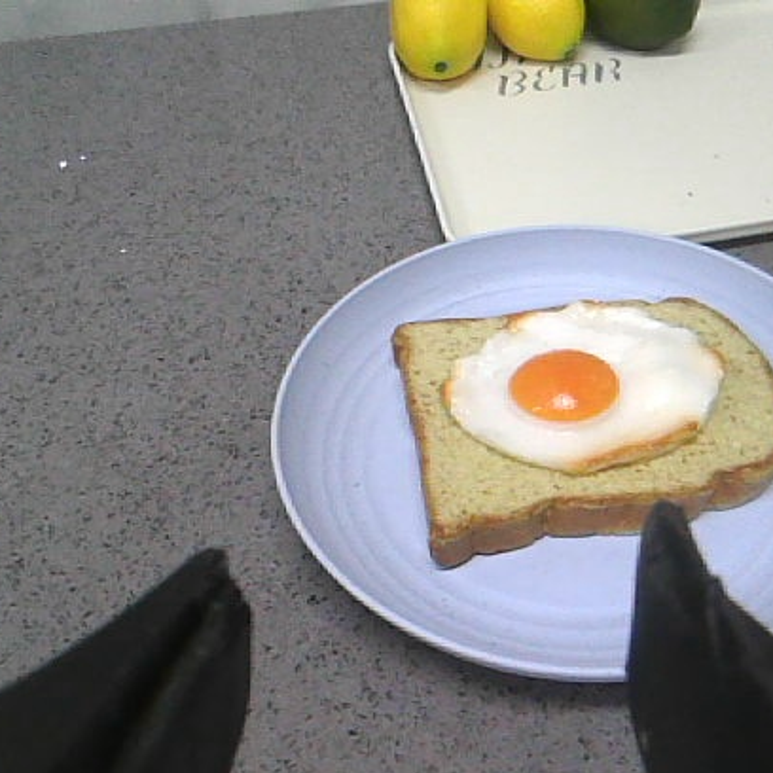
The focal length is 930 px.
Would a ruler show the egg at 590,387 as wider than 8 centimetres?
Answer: Yes
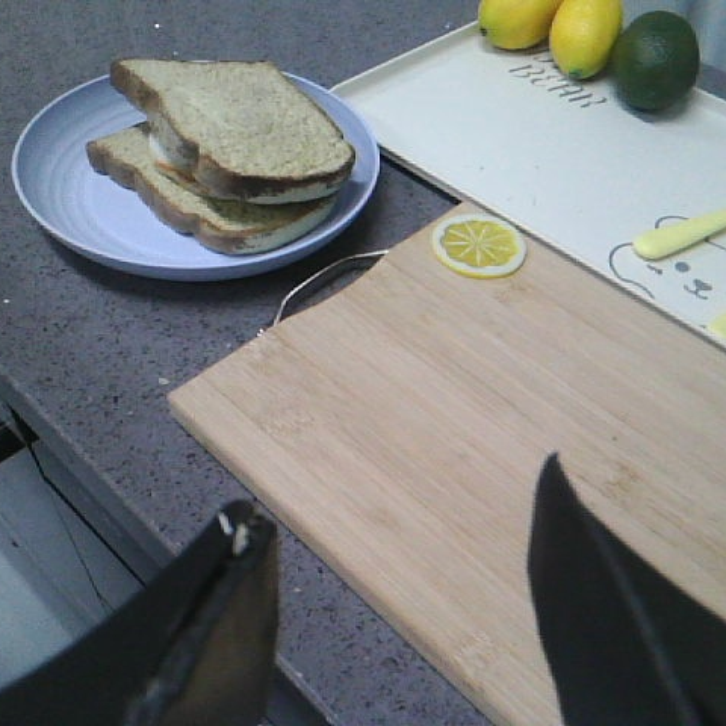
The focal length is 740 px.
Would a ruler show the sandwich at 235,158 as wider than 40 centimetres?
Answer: No
